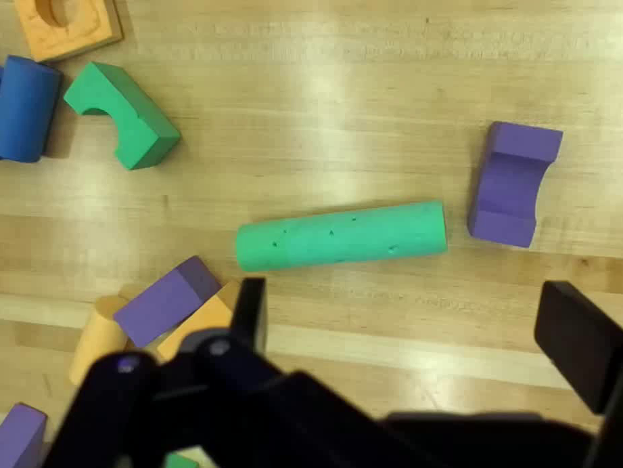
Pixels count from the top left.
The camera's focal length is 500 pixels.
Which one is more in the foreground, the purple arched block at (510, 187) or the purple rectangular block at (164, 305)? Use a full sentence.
In this photo, of the purple arched block at (510, 187) and the purple rectangular block at (164, 305), the one closer to the camera is the purple arched block.

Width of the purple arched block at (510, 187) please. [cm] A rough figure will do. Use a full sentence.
The estimated width of the purple arched block at (510, 187) is 4cm.

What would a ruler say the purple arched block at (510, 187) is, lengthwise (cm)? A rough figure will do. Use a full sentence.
The actual length of the purple arched block at (510, 187) is close to 8cm.

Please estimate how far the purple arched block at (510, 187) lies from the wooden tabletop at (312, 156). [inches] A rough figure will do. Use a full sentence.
The purple arched block at (510, 187) and the wooden tabletop at (312, 156) sit about 6in from each other.

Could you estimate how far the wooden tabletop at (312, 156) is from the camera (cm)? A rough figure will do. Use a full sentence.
The camera sees the wooden tabletop at (312, 156) at a depth of 38cm.

